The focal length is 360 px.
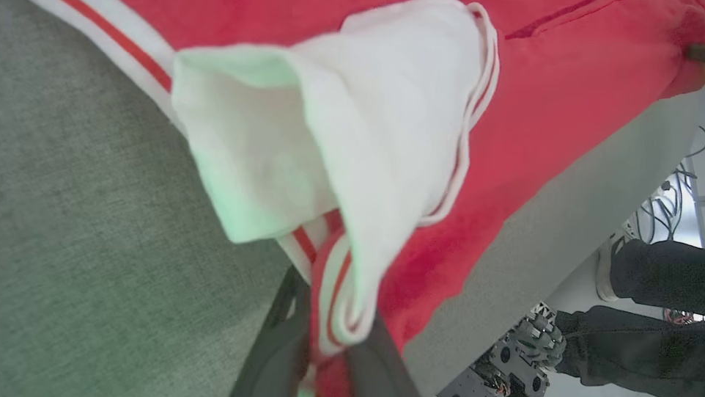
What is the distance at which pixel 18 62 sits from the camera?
4.08 inches

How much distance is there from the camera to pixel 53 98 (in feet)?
0.353

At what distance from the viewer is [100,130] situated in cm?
11.4

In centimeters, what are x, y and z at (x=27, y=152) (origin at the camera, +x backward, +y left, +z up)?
(-10.4, 10.1, 1.5)

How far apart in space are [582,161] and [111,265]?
0.305 m

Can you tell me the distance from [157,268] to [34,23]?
88mm

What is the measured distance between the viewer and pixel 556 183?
0.257 m

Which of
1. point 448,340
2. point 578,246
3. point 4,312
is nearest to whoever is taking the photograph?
point 4,312

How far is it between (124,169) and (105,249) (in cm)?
2.8

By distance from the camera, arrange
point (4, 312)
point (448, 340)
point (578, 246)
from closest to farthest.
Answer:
point (4, 312), point (448, 340), point (578, 246)

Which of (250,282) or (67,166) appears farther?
(250,282)

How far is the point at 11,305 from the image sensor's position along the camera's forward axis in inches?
3.94

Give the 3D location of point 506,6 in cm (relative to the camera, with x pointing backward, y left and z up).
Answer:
(-22.6, -9.4, 11.7)

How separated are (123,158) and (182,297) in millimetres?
53

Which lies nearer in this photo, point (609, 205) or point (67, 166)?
point (67, 166)

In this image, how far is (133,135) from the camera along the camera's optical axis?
119 mm

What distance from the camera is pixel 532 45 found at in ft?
0.751

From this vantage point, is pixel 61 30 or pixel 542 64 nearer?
pixel 61 30

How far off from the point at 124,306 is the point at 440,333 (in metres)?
0.155

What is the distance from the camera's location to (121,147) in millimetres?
117

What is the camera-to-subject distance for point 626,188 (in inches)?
12.62

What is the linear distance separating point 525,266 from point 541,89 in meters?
0.110

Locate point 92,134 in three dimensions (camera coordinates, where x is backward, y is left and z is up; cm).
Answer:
(-11.3, 8.6, 2.1)
